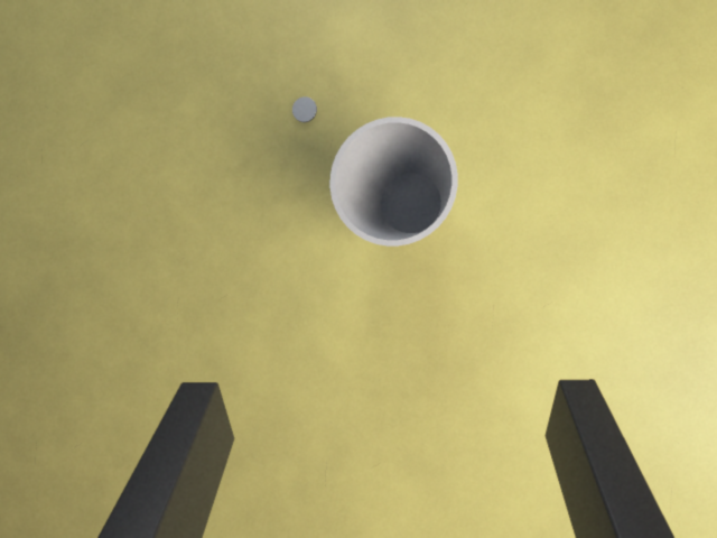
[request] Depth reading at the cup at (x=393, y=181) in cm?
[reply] 34.0
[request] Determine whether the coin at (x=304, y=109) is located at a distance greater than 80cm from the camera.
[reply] No.
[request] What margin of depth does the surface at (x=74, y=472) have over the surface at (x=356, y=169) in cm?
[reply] 11.0
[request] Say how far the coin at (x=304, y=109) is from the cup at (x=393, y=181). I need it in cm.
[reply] 8.5
